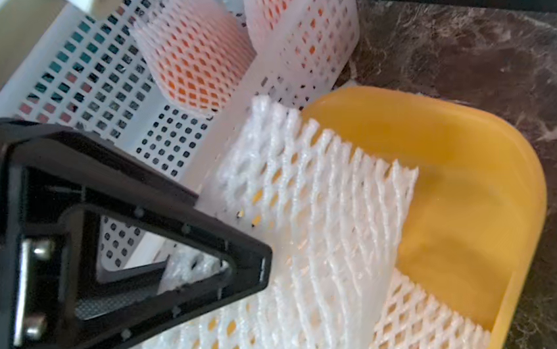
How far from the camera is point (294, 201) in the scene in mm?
191

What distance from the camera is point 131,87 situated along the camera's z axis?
0.474m

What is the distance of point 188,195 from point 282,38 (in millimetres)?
121

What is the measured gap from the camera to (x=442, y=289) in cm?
25.2

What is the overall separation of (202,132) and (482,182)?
0.264m

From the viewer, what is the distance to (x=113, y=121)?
0.467m

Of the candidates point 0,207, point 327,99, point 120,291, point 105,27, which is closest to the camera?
point 0,207

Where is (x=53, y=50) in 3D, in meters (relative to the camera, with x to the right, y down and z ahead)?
(-0.192, -0.102, 0.430)

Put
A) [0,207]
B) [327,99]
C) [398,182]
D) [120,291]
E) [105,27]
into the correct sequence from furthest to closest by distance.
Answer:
[105,27] > [327,99] > [398,182] > [120,291] > [0,207]

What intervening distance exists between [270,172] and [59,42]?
32.3 cm

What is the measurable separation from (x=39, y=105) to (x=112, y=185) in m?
0.340

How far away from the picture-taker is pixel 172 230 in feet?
0.491

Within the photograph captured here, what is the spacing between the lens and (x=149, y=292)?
18.5cm

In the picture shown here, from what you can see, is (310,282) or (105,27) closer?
(310,282)

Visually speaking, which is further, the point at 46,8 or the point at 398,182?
the point at 398,182

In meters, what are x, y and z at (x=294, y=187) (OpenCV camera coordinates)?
(0.008, 0.005, 0.191)

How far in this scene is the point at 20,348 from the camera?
134mm

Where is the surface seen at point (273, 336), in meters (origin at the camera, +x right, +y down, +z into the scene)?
(-0.001, 0.064, 0.192)

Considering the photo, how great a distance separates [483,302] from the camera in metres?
0.236

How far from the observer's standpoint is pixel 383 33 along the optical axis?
14.23 inches

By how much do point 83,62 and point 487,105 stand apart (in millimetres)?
359

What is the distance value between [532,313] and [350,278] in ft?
0.377

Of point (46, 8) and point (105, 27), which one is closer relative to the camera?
point (46, 8)
